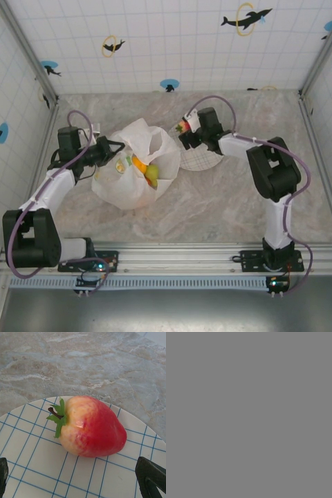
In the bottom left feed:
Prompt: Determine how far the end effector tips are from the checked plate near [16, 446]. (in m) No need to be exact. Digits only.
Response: 0.08

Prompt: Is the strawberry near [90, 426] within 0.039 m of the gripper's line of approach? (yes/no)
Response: yes

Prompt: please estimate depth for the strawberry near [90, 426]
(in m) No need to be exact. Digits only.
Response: 0.11

